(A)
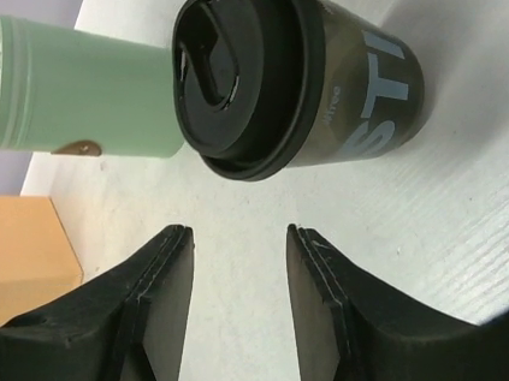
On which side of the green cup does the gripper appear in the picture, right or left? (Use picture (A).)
right
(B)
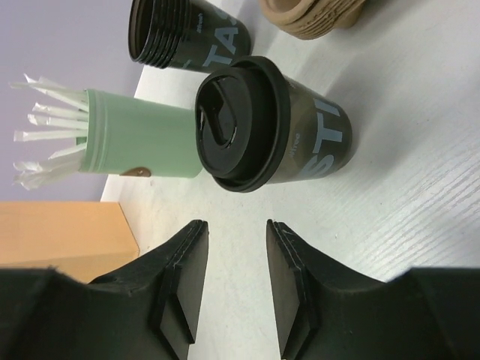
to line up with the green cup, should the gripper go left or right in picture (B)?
left
